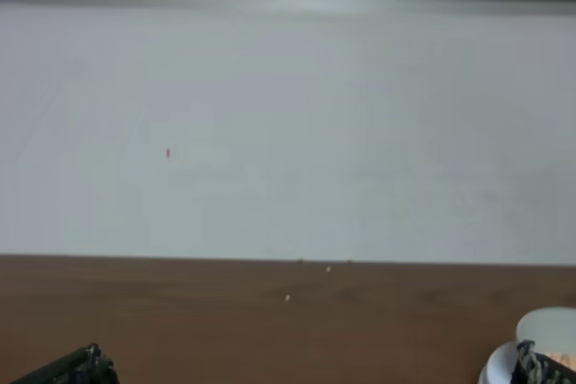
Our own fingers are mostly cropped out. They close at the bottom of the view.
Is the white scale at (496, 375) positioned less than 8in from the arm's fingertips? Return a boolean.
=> false
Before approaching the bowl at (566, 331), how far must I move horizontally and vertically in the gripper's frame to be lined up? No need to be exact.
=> Go 23cm right and 18cm down.
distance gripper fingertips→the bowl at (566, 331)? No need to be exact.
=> Close to 37cm.
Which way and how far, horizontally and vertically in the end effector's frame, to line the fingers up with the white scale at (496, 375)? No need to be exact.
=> Shift 16cm right and 20cm down.
